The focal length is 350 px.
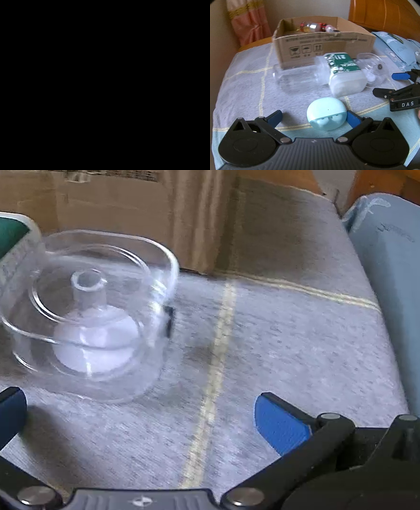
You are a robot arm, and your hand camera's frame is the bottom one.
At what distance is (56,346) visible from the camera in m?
0.157

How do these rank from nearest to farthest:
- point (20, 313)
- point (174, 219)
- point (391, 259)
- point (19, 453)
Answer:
point (19, 453)
point (20, 313)
point (174, 219)
point (391, 259)

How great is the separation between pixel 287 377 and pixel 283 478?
0.358 feet

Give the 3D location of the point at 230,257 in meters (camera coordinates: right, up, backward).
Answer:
(0.015, 0.053, -0.228)

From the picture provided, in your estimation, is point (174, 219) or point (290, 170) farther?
point (290, 170)

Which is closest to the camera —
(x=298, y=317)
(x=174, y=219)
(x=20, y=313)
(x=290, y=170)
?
(x=20, y=313)

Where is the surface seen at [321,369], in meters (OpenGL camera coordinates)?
(0.059, -0.016, -0.180)

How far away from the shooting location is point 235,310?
19.7 cm

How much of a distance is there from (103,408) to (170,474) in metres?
0.041

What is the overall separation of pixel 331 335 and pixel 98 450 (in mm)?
140

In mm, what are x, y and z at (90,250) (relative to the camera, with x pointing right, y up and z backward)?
(-71, 54, -199)

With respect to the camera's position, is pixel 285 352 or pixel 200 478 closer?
pixel 200 478

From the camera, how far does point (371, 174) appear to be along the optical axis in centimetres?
61.2

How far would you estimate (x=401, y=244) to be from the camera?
0.494 metres

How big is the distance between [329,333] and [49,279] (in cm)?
16.2

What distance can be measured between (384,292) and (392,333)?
0.079m

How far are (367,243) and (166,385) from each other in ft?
1.742

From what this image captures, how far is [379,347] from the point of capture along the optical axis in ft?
0.647

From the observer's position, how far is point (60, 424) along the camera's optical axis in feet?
0.449

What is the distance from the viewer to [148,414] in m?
0.149

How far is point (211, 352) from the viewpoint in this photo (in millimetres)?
176

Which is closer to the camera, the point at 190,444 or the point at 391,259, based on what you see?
the point at 190,444

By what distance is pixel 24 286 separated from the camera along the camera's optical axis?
16.5cm
